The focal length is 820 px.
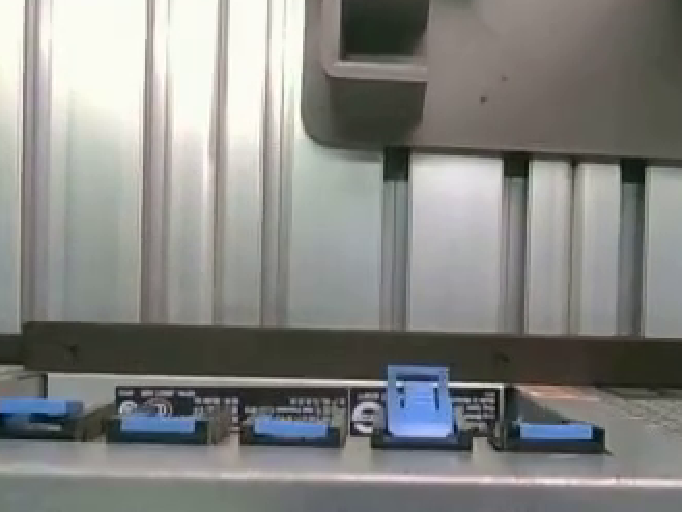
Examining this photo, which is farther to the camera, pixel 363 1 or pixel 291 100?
pixel 291 100

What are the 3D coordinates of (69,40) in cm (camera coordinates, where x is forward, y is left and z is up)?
(28.0, 8.7, 6.9)

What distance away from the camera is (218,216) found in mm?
274

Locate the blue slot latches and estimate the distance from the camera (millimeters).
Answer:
[417, 405], 134 millimeters

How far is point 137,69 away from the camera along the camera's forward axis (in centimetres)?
27.9

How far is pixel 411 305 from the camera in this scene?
26.8cm

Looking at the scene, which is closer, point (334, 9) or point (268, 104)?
point (334, 9)

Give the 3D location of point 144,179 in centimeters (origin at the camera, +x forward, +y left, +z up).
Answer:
(27.6, 6.4, 2.4)

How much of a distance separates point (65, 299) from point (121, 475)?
0.598ft

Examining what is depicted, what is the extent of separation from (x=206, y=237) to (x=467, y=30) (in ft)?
0.355

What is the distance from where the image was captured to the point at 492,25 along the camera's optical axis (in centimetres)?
27.0

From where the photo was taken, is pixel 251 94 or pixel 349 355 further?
pixel 251 94

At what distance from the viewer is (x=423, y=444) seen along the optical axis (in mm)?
122

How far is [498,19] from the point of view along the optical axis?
0.887 feet

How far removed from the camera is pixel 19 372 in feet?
0.829

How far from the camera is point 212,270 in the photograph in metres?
0.272

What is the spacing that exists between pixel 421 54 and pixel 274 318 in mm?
96

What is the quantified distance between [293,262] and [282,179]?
0.027 m
